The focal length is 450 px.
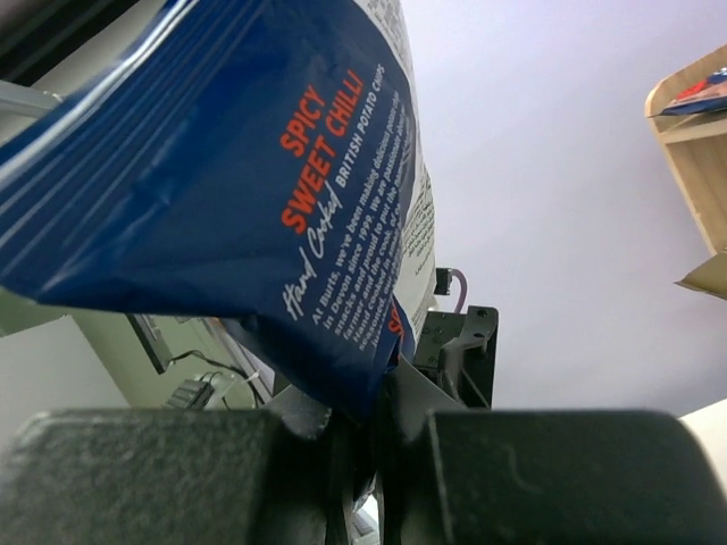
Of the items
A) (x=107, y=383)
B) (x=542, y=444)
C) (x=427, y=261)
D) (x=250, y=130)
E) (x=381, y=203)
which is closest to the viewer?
(x=542, y=444)

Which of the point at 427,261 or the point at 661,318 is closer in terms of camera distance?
the point at 427,261

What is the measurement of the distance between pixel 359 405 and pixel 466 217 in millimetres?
672

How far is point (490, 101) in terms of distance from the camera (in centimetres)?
69.1

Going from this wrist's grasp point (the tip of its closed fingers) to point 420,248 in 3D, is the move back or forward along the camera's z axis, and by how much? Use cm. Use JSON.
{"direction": "back", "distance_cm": 1.9}

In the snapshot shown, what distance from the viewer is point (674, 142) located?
0.509 m

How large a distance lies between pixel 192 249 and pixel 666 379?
33.95 inches

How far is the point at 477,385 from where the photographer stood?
284 mm

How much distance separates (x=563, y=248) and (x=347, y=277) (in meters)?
0.702

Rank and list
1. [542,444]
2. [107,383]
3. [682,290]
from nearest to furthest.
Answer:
[542,444], [682,290], [107,383]

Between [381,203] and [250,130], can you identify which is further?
[381,203]

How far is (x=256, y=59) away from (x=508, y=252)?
0.696 meters

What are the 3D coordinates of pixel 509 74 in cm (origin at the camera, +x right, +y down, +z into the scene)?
(21.7, -31.2, 67.9)

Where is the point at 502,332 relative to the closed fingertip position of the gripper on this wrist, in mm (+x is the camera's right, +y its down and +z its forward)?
(229, 73, 602)

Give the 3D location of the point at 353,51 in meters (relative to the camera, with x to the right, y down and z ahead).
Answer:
(-0.003, -0.045, 0.089)

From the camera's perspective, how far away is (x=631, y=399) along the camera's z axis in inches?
29.27

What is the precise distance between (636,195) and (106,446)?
78.7 centimetres

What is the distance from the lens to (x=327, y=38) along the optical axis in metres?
0.084

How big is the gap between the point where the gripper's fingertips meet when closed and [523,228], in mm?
625

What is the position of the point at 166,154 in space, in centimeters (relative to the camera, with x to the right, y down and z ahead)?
(-2.8, -1.7, 6.1)

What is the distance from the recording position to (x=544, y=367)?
0.753m

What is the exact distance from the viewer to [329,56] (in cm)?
8.4

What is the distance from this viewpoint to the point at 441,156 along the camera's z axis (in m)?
0.719

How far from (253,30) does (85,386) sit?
276.3 centimetres

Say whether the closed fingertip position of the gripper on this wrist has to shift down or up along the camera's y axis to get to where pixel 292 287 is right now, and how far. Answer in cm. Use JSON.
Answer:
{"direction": "up", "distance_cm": 1.8}

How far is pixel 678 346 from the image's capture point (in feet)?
2.342

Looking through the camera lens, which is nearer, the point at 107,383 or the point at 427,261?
the point at 427,261
